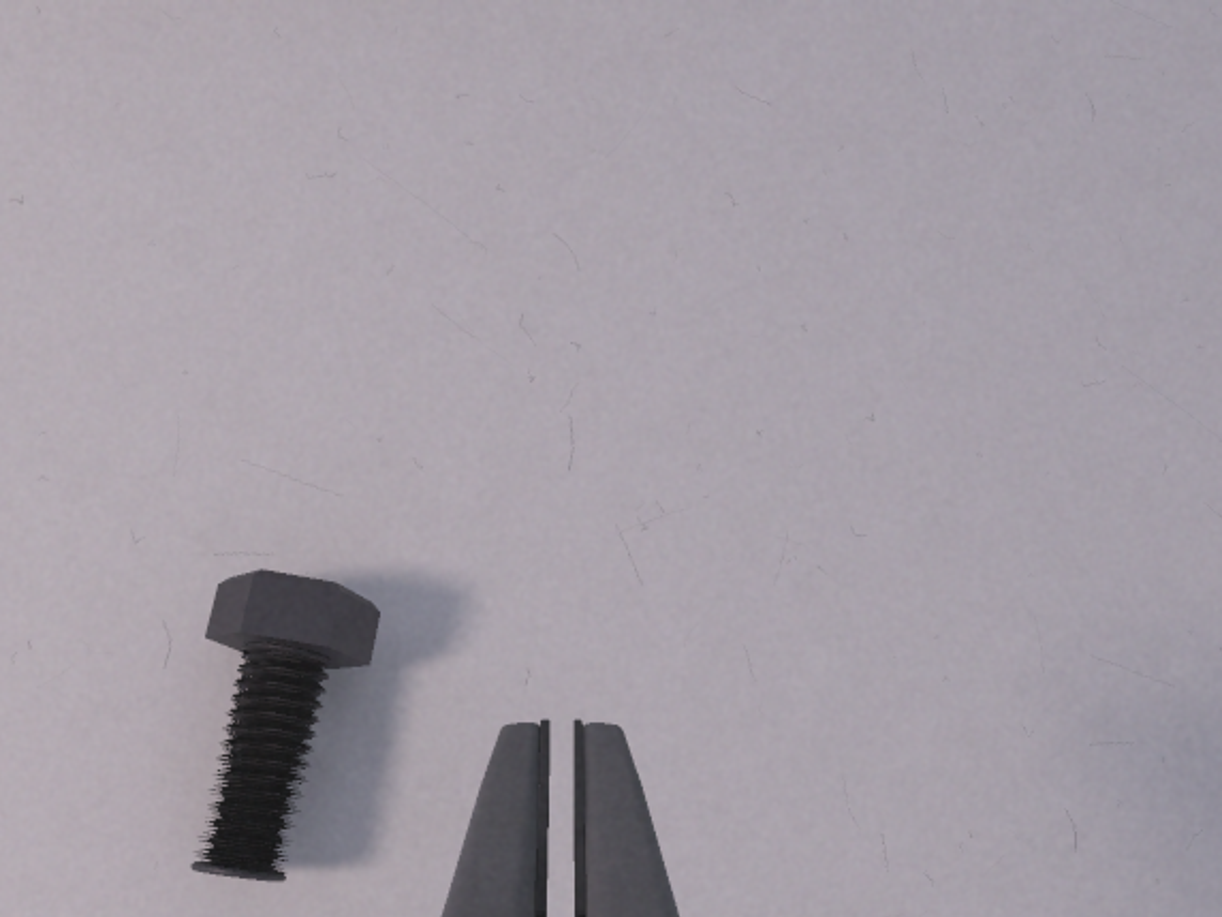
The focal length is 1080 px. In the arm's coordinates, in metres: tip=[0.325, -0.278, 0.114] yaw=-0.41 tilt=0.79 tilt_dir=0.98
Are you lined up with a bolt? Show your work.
Bolt: at (276, 704)
Where the gripper would land if lowered straight down: (445, 796)
Offset right in the image ≈ -0.038 m
Offset up in the image ≈ 0.017 m
Image right, in the arm's axes = (cos(yaw), sin(yaw)) = (cos(-0.41), sin(-0.41)) = (0.917, -0.399)
Image up, in the arm's axes = (-sin(yaw), cos(yaw)) = (0.399, 0.917)
Move = offset right · image right + offset up · image up = -0.038 · (0.917, -0.399) + 0.017 · (0.399, 0.917) = (-0.028, 0.031) m
Goal = tip + move = (0.325, -0.278) + (-0.028, 0.031) = (0.297, -0.247) m
Length of the move = √((-0.028)² + 0.031²) = 0.042 m
Lined up (within 0.02 m)? 0.042 ≥ 0.02, so no
